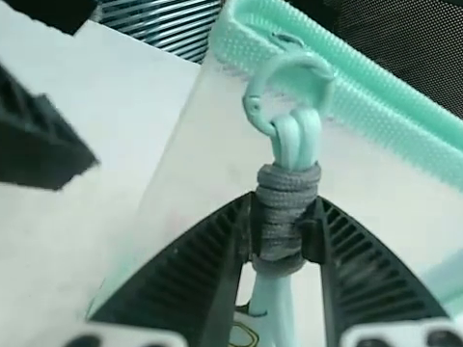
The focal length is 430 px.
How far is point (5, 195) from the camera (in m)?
0.336
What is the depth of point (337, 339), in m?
0.080
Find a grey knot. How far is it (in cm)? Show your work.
Location: (284, 192)
Opposite edges: (284, 274), (288, 170)
Size in the image = sqrt((288 - 284)**2 + (274 - 170)**2) = 104 px
Actual size ~ 3.5 cm
Distance = focal length * actual size / size in the image = 430 * 3.5 / 104 = 14.5 cm
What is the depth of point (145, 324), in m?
0.081
